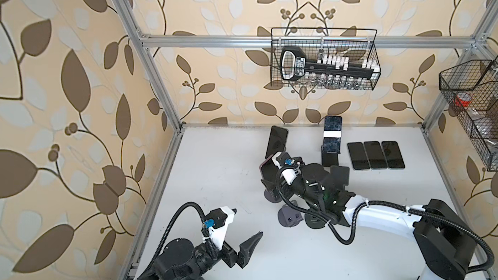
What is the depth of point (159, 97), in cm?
112.5
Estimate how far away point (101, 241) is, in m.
0.779
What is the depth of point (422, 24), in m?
0.906
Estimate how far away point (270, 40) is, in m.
0.914
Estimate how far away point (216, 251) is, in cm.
57.5
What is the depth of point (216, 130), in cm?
122.3
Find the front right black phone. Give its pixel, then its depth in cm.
(358, 153), 112.9 cm
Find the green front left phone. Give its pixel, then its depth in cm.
(376, 158), 110.5 cm
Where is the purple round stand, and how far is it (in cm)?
(269, 195), 99.5 cm
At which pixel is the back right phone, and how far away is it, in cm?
(333, 124), 103.0 cm
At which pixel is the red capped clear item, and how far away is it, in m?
(463, 100), 0.892 m
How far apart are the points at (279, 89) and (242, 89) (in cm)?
15.5
